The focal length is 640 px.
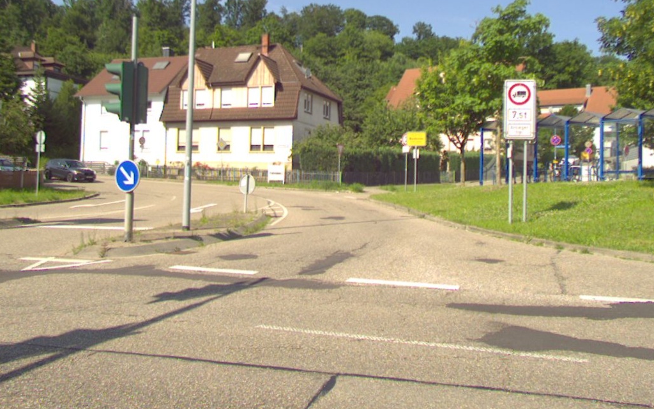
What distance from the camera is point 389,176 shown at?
49.5m

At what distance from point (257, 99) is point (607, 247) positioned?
125 ft

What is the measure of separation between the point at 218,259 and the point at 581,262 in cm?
651

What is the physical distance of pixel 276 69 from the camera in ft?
167

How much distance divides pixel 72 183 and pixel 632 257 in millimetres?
37447

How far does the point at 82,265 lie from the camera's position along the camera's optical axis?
34.5 feet

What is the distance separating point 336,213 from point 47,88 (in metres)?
56.0

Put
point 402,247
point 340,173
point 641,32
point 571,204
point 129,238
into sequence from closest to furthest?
point 402,247 → point 129,238 → point 641,32 → point 571,204 → point 340,173

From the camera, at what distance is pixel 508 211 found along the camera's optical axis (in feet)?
67.3

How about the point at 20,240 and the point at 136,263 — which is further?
the point at 20,240

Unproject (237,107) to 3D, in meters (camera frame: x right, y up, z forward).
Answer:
(-6.97, 7.34, 48.91)

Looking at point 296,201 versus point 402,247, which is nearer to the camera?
point 402,247

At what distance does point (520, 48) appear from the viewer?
25175 mm

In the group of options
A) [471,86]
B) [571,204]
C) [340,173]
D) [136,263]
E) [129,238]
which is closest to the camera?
[136,263]

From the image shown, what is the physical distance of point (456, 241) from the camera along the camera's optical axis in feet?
50.0

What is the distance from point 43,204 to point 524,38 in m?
20.8

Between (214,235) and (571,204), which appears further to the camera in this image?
(571,204)

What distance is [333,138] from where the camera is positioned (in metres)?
47.2

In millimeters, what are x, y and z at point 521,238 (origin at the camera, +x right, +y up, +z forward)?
(4435, -728, 15047)

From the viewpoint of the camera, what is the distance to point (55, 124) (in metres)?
65.6

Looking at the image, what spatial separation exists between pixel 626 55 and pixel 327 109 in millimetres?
36454

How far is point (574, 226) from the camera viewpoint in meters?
15.7

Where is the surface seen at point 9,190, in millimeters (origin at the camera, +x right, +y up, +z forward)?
(-15567, 644, 30258)
